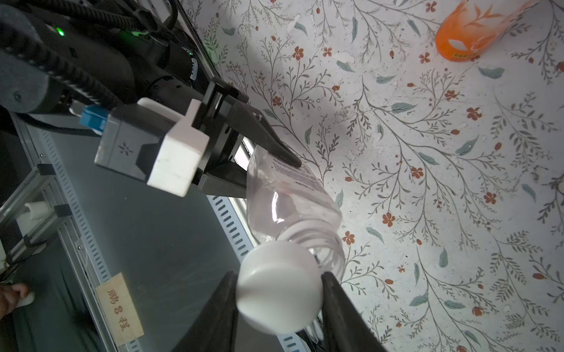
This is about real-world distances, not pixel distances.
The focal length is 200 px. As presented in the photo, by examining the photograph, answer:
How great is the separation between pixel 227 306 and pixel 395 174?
28.6cm

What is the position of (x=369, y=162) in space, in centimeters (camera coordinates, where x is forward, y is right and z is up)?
(29.5, 13.4, 1.5)

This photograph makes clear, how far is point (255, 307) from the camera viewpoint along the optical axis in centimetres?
8.1

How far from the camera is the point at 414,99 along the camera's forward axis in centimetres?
27.5

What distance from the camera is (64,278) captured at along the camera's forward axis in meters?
0.56

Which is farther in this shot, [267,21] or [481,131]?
[267,21]

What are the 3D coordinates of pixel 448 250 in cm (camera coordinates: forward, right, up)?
(27.1, 23.2, -10.1)

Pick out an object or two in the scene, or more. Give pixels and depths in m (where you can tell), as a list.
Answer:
- clear bottle (293, 201)
- white cap (279, 292): 0.080 m

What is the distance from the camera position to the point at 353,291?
310 mm

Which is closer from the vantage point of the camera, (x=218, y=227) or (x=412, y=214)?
(x=412, y=214)

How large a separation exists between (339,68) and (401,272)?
0.980ft

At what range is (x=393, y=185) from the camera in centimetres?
28.7

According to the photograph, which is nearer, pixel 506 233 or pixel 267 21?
pixel 506 233

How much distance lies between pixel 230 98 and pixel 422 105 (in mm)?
263

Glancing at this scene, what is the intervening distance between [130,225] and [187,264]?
16.9cm

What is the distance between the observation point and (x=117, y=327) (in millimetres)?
474

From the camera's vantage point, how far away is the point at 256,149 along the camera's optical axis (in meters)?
0.19

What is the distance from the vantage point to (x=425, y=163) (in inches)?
10.79
